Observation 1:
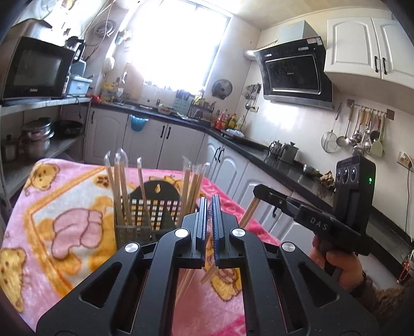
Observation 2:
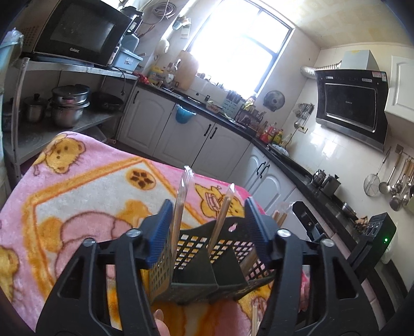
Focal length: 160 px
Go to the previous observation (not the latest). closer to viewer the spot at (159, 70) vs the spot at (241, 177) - the spot at (241, 177)
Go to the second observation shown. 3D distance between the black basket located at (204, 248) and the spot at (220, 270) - 6 cm
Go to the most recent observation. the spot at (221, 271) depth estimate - 22 cm
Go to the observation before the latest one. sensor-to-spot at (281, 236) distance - 65 cm
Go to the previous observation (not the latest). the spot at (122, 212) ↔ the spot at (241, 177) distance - 85 cm
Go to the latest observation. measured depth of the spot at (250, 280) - 17 cm
